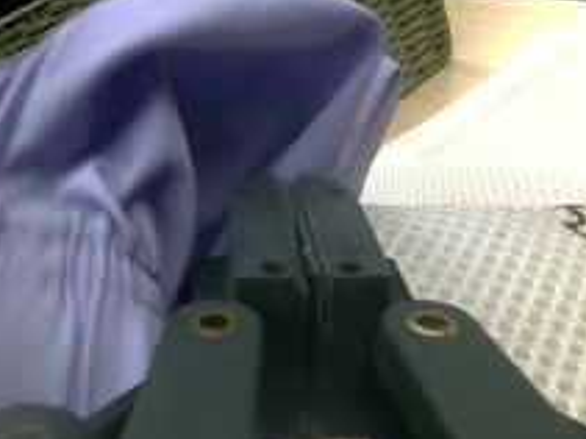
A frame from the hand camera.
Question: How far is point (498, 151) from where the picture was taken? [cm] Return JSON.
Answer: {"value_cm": 34.8}

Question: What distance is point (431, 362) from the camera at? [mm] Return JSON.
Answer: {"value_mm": 67}

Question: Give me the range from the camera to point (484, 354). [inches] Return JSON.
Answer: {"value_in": 2.7}

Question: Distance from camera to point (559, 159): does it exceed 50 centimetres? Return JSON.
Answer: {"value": false}

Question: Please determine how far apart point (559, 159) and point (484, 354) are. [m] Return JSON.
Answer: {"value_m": 0.289}

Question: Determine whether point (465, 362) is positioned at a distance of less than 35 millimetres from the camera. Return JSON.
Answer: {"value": false}

